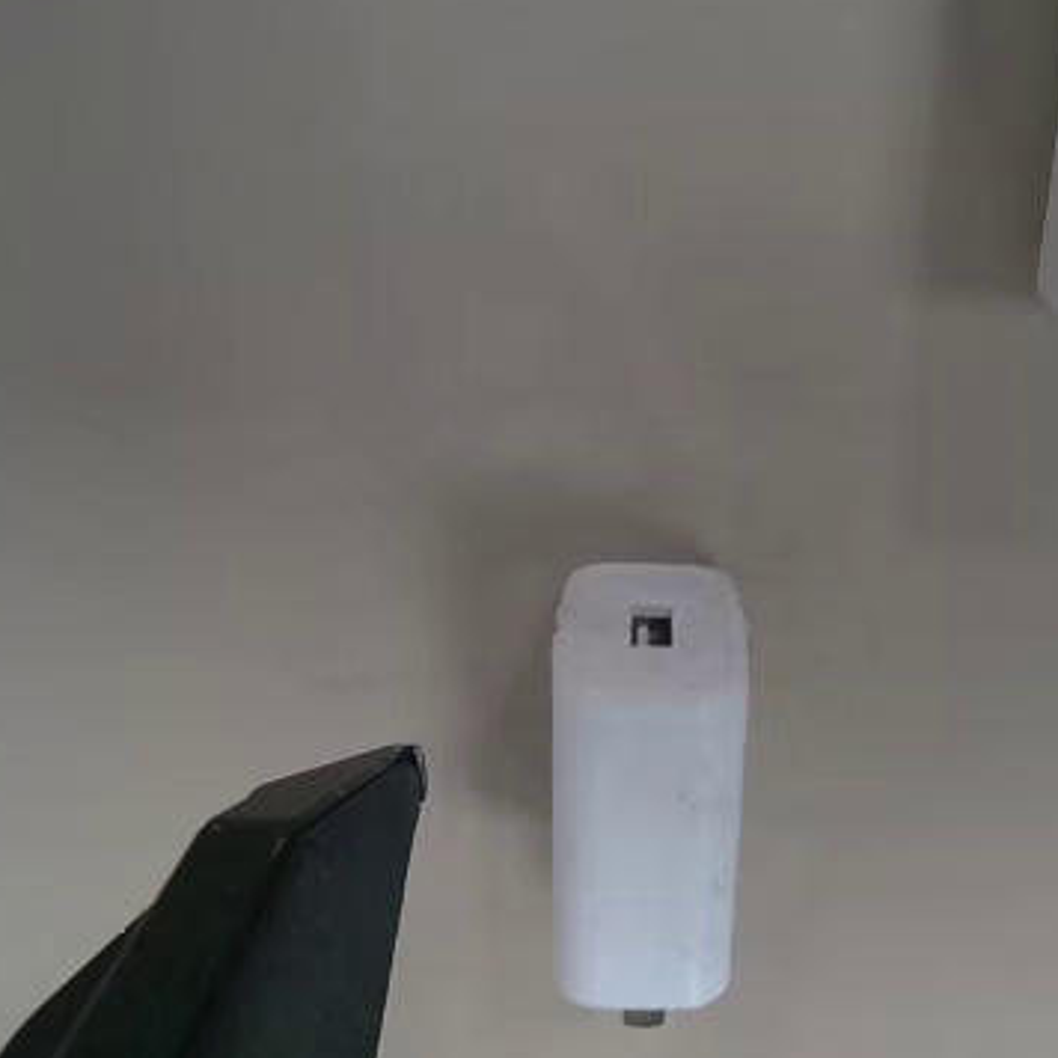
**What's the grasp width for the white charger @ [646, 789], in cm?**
My estimate is 2.1 centimetres.

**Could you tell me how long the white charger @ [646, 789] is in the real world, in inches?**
My estimate is 2.1 inches.

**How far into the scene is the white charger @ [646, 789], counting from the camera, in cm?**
Estimated at 13.0 centimetres.

